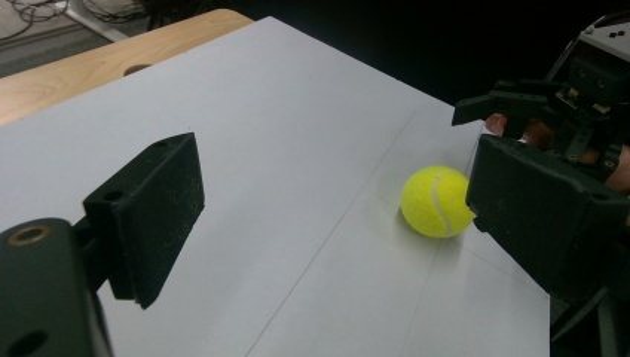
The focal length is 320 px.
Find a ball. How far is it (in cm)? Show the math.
Pixel: (436, 203)
Endpoints: (436, 165), (436, 237)
Span in pixels = 237 - 165 = 72 px
True span ~ 6.4 cm
Distance = focal length * true span / span in pixels = 320 * 6.4 / 72 = 28.4 cm
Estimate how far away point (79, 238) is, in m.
0.062
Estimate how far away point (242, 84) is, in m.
0.415
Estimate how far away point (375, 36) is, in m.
1.098
